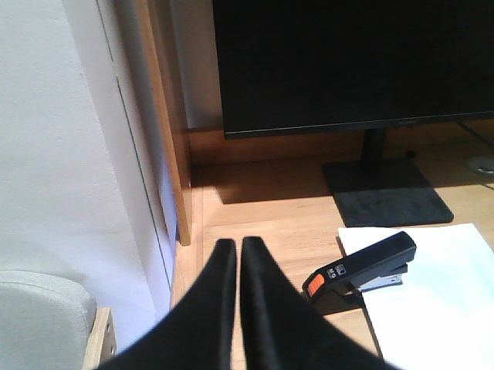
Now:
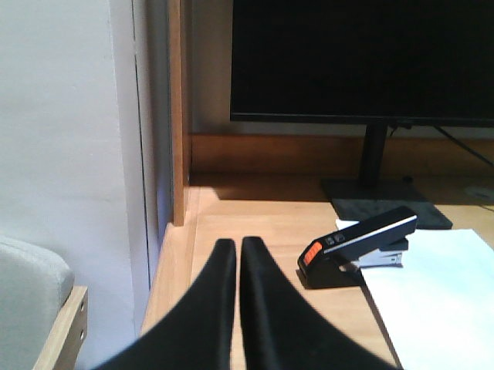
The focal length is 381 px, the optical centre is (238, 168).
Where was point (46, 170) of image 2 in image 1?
[50, 215]
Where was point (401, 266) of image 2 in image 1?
[401, 283]
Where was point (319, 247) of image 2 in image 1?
[322, 280]
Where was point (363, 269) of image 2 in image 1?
[364, 292]
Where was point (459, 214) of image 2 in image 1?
[461, 199]
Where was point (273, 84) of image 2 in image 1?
[267, 102]
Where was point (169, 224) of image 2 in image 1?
[177, 243]
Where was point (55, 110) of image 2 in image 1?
[47, 164]
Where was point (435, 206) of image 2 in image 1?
[437, 191]
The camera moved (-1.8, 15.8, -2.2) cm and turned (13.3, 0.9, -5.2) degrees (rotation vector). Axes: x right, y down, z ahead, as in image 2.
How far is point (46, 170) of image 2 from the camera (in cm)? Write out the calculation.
Same point in image 1: (50, 215)
Lens distortion: small
With the camera's turn undone = (50, 215) rotated by (-13.3, -0.9, 5.2) degrees = (24, 291)
Disparity in y = 291 - 170 = 121 px
Pixels from centre = 291 - 168 = 123 px
Depth = (focal length * move down - pixels from centre * move ahead) / disparity = (381 * 15.8 - 123 * (-2.2)) / 121 = (6019.8 - (-270.6)) / 121 = 6290.4 / 121 = 52.0 cm
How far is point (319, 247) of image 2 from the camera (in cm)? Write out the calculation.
Same point in image 1: (322, 280)
Lens distortion: small
With the camera's turn undone = (322, 280) rotated by (-13.3, -0.9, 5.2) degrees = (308, 392)
Disparity in y = 392 - 247 = 145 px
Pixels from centre = 392 - 168 = 224 px
Depth = (focal length * move down - pixels from centre * move ahead) / disparity = (381 * 15.8 - 224 * (-2.2)) / 145 = (6019.8 - (-492.8)) / 145 = 6512.6 / 145 = 44.9 cm
